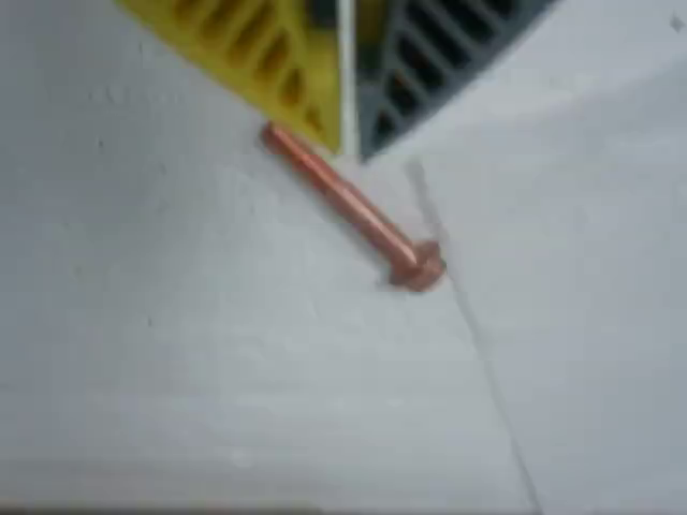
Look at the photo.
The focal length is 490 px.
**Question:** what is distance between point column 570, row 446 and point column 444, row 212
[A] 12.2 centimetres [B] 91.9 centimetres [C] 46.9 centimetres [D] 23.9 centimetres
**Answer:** A

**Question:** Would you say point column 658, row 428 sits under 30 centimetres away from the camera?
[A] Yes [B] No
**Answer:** A

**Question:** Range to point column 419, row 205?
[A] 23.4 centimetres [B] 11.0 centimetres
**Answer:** A

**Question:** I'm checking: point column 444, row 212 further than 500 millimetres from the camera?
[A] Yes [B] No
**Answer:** B

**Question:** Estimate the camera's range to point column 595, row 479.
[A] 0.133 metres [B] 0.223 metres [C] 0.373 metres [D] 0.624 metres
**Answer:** B

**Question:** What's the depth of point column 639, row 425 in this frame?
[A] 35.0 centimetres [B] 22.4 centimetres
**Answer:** B

